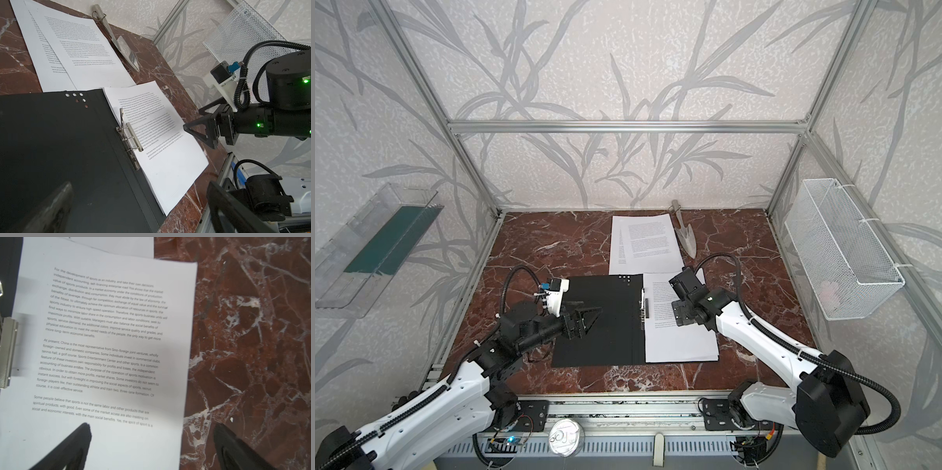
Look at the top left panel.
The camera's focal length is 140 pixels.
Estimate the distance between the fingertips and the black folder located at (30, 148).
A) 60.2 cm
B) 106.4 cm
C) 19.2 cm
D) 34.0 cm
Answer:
C)
